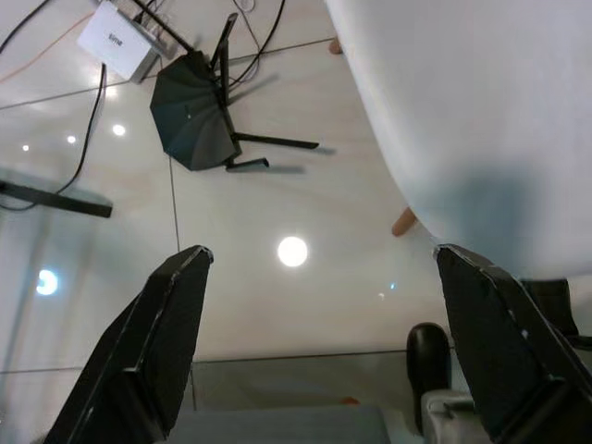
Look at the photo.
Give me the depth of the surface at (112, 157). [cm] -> around 83.7 centimeters
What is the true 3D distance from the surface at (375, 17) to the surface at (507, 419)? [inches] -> around 12.1 inches
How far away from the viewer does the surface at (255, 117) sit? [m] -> around 0.806 meters
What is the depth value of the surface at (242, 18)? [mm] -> around 807 millimeters
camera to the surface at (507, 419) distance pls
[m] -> around 0.074 meters
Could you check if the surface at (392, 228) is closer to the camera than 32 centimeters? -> no
